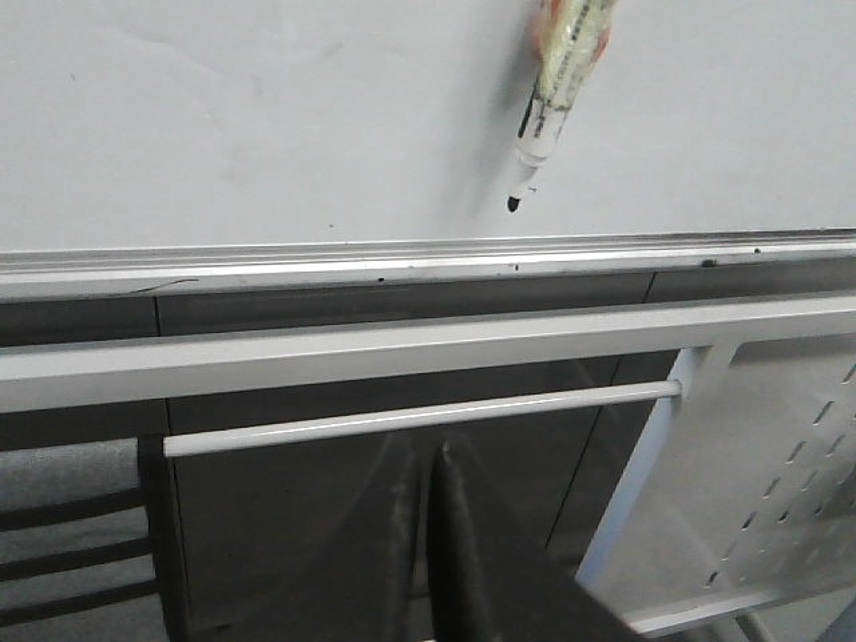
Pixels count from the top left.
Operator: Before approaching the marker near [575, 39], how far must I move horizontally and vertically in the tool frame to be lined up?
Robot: 5.1 centimetres to the right, 7.4 centimetres up
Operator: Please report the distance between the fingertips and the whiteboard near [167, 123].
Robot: about 16.4 centimetres
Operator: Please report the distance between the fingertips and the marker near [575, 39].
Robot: about 16.5 centimetres
